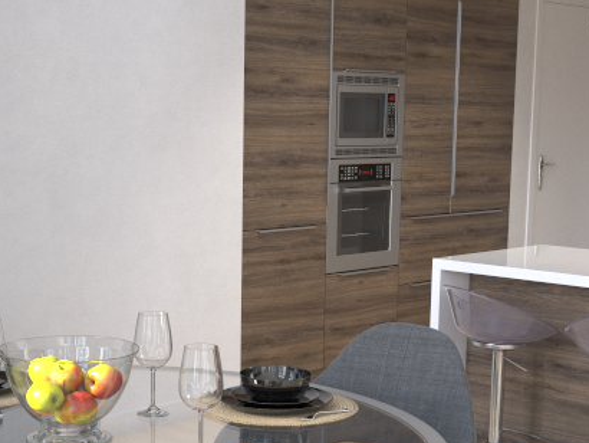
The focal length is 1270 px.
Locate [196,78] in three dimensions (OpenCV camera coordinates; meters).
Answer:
(-0.43, -0.62, 5.65)

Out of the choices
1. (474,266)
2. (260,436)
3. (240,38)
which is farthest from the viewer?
(240,38)

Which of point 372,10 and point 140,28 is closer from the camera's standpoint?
point 140,28

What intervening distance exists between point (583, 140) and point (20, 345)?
6128 millimetres

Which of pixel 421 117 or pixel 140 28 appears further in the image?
pixel 421 117

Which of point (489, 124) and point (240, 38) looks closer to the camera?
point (240, 38)

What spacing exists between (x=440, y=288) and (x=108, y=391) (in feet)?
9.00

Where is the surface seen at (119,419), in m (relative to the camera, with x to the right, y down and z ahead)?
(-0.37, 0.42, 2.67)

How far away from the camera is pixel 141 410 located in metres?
2.73

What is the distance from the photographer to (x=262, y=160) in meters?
6.00

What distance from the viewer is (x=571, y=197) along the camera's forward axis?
8.09 meters

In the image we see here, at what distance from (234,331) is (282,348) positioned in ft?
1.15

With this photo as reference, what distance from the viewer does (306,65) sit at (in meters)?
6.17

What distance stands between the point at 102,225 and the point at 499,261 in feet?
5.38

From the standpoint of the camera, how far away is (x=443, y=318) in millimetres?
5033

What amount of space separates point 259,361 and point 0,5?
213 cm

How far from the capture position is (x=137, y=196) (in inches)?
214

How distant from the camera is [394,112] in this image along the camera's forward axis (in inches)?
264

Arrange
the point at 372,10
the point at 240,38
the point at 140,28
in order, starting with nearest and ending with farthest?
the point at 140,28 → the point at 240,38 → the point at 372,10

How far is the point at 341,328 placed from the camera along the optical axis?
6519 millimetres

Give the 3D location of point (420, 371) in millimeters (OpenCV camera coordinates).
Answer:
(311, 372, 3141)

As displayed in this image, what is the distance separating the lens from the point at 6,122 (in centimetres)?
493

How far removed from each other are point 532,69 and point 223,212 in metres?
2.64
